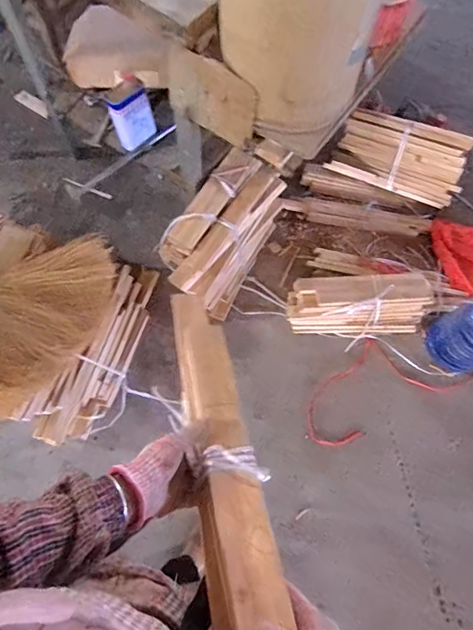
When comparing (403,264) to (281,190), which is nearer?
(281,190)

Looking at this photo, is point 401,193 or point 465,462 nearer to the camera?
point 465,462

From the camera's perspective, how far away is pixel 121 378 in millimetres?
1138

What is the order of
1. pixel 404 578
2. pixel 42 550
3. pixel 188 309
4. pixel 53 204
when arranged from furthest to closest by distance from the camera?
pixel 53 204 → pixel 404 578 → pixel 188 309 → pixel 42 550

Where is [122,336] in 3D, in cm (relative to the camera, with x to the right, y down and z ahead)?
(-33.5, 6.5, 115.9)

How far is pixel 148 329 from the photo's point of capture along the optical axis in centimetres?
129.8

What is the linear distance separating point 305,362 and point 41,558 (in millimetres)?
1050

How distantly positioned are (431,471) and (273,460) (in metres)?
0.475

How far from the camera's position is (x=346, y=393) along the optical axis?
1271mm

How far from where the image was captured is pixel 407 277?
1.233 metres

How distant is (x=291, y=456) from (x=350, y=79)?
99.5 cm

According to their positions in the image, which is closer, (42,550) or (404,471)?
(42,550)

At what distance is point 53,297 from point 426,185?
1303 mm

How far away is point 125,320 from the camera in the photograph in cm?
117.5

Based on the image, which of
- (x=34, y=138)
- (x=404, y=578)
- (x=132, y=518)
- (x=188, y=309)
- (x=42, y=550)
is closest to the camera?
(x=42, y=550)

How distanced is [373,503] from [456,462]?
0.909 ft

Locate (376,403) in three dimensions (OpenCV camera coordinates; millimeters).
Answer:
(453, 286, 1258)

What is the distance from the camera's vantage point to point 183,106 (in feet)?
2.994

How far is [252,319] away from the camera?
1338 mm

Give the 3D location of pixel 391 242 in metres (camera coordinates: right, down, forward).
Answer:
(0.585, -0.273, 1.492)

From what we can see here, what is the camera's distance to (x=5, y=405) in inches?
37.88

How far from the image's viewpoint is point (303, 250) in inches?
57.25

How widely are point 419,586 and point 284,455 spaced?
504 millimetres
